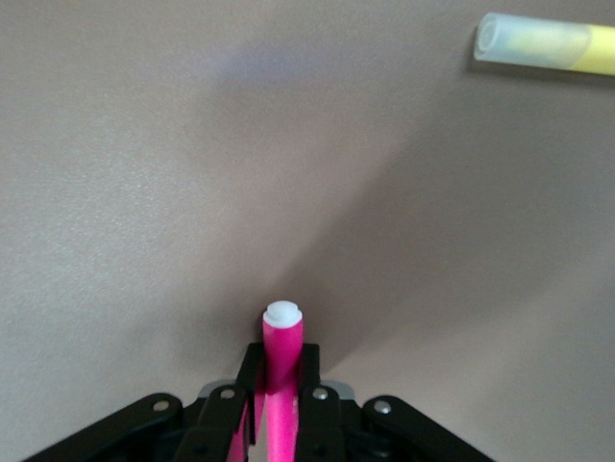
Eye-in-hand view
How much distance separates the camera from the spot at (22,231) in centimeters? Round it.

14

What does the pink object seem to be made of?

It seems to be made of plastic.

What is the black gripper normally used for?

Grasping and holding objects

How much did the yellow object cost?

I can't tell its price from the photo.

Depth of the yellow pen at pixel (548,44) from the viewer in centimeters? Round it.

13

